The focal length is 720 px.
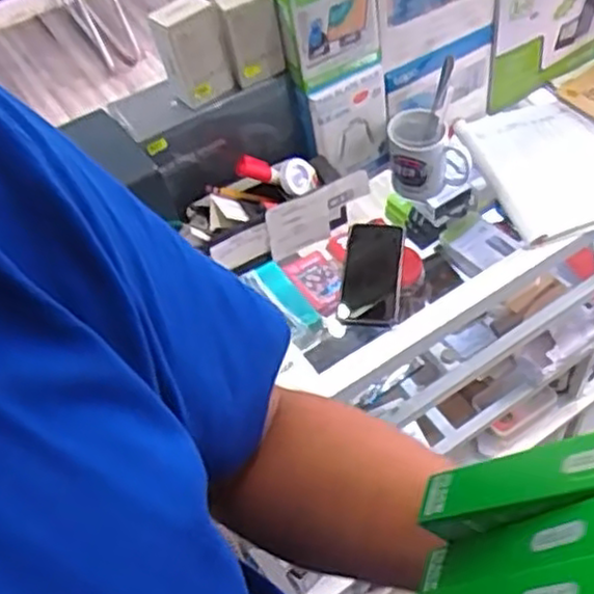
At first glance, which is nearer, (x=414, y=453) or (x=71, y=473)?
(x=71, y=473)

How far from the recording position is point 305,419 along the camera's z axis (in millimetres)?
408

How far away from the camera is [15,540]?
193mm

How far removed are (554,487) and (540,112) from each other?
977 mm

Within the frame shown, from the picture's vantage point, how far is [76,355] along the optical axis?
0.230 metres

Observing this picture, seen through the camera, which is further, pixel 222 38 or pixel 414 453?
pixel 222 38

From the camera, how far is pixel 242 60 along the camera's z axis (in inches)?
33.61

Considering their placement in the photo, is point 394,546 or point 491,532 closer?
point 491,532

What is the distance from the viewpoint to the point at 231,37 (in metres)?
0.832

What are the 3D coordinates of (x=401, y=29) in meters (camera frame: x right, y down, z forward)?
(0.134, -0.323, 0.900)

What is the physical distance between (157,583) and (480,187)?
1.157 meters

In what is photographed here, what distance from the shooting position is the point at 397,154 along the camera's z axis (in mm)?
975

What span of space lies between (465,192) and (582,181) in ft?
0.735

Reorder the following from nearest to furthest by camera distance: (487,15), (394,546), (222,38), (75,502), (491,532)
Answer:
(75,502) < (491,532) < (394,546) < (222,38) < (487,15)

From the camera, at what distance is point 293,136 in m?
0.985

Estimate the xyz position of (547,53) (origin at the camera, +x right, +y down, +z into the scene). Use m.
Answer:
(0.382, -0.367, 1.065)

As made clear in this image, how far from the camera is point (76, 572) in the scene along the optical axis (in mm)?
199

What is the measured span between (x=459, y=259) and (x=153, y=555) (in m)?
1.072

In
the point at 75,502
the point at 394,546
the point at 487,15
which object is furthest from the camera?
the point at 487,15

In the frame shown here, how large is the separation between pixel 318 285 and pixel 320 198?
33.7 centimetres

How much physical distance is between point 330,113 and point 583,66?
1.626ft

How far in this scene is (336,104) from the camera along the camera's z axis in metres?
0.921

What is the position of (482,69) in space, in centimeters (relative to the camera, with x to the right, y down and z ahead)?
(26.9, -32.3, 102.2)
